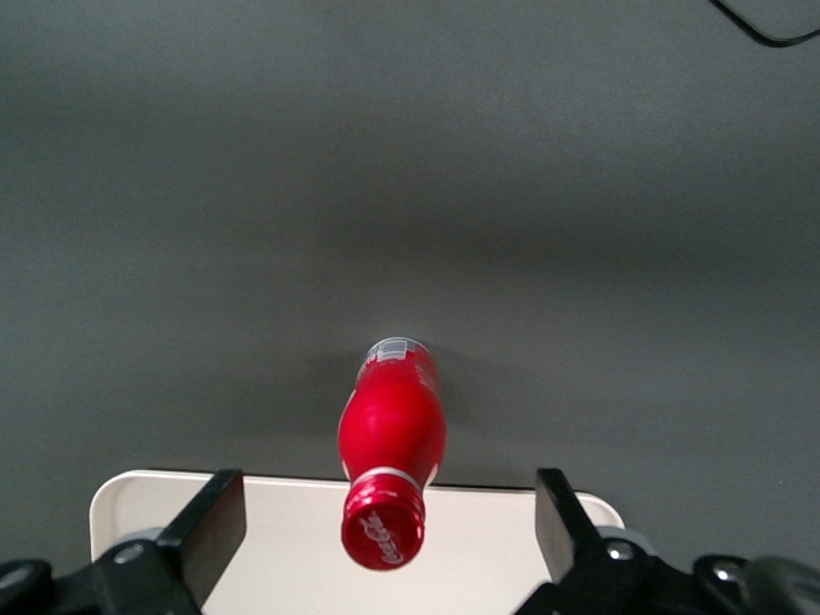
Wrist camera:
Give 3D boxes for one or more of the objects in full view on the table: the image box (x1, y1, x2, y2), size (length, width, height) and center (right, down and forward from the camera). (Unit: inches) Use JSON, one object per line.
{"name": "red bottle", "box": [338, 338, 446, 570], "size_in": [1.7, 1.7, 7.2], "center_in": [-0.3, 1.9, 9.8]}

